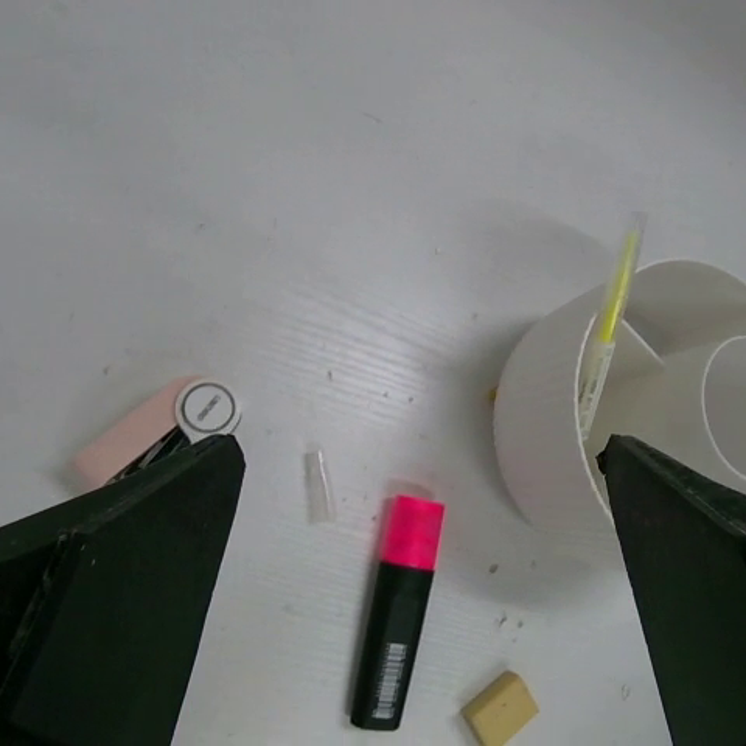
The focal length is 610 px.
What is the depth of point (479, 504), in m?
0.32
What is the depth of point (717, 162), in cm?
44.4
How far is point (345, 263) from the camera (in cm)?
31.2
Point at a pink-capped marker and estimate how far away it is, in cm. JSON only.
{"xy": [412, 536], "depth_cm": 28.7}
